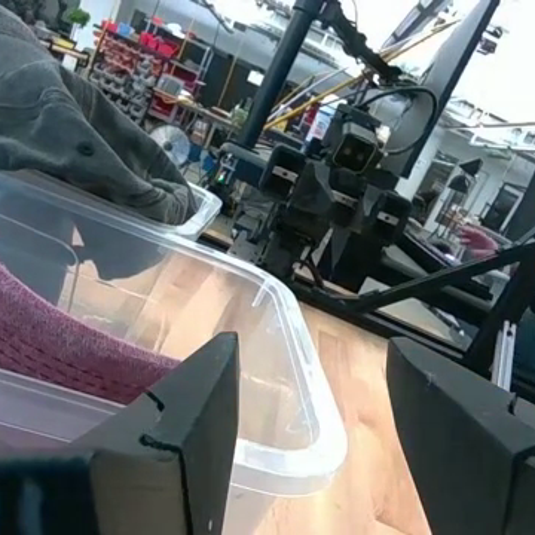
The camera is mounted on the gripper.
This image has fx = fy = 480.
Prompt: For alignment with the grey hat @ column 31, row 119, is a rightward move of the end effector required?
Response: No.

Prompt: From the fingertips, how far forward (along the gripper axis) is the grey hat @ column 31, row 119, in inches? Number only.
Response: 8

